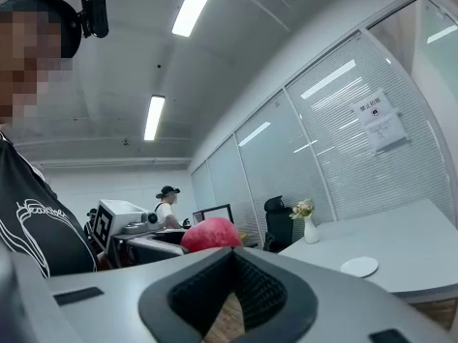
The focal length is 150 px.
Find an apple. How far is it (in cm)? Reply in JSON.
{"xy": [210, 235], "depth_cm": 15.6}
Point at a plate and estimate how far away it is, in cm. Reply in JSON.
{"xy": [358, 266], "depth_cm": 44.8}
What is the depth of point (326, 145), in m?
1.323
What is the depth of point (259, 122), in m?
2.036
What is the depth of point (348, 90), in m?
1.069
